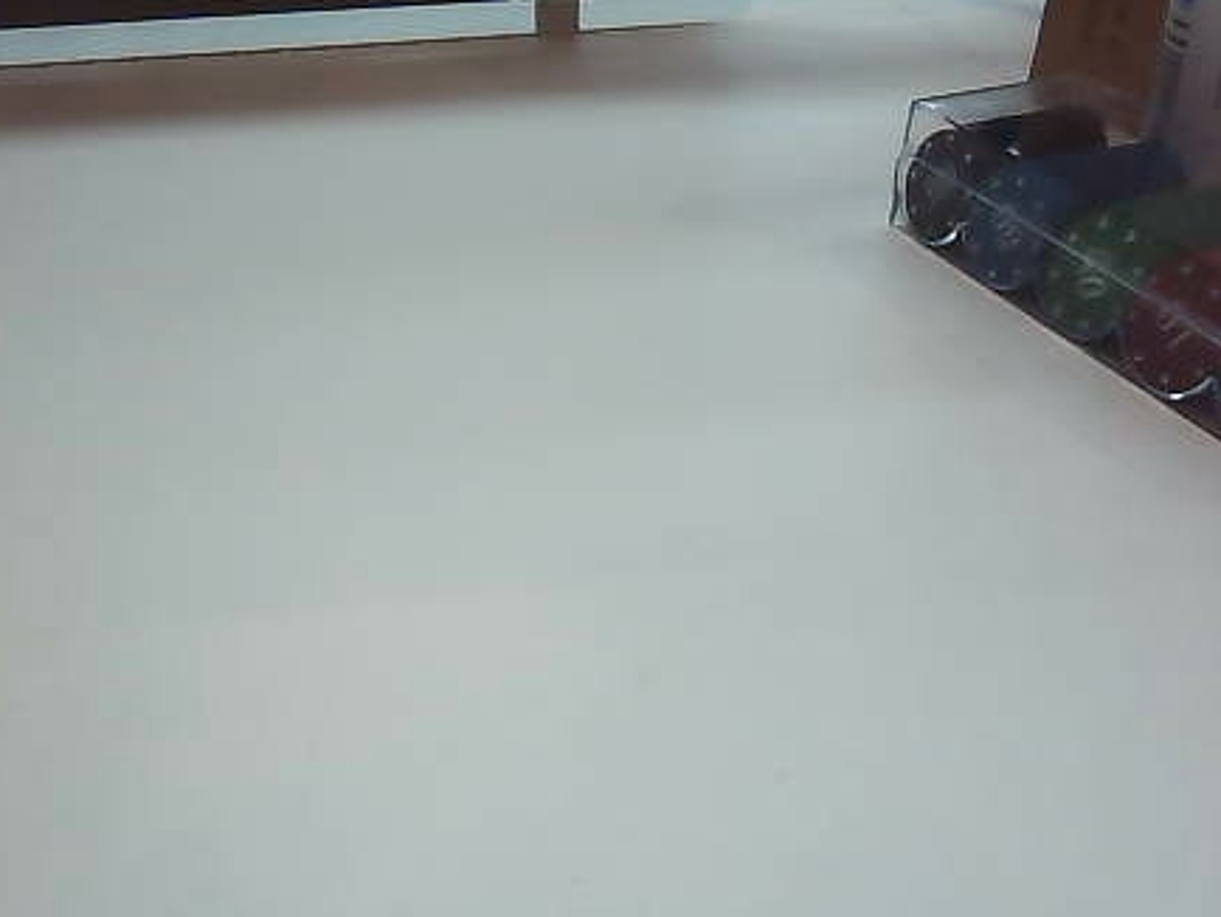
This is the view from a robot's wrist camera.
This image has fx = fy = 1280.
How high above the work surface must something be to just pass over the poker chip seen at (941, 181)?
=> around 4.2 cm
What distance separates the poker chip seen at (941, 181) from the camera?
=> around 46.9 cm
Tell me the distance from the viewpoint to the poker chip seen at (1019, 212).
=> around 43.6 cm
